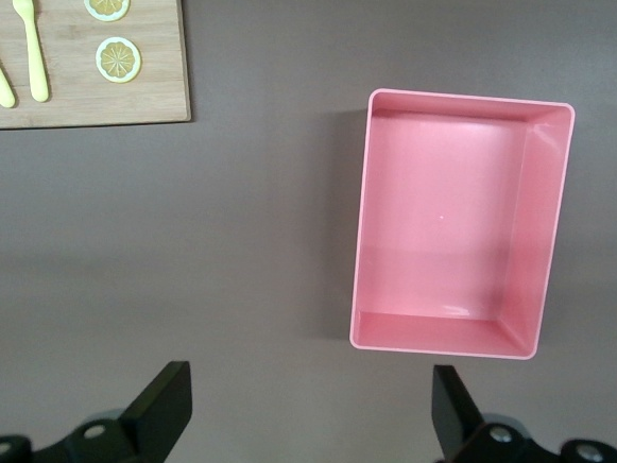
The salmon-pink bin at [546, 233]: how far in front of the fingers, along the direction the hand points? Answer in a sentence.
The approach-axis offset between the TCP and the salmon-pink bin at [546, 233] is 34.7 cm.
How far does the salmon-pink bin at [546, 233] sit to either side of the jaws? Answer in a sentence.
Lining my fingers up with the salmon-pink bin at [546, 233] takes a sideways move of 26.9 cm to the right.
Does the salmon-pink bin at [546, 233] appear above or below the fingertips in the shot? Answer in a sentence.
The salmon-pink bin at [546, 233] appears above the fingertips in the shot.
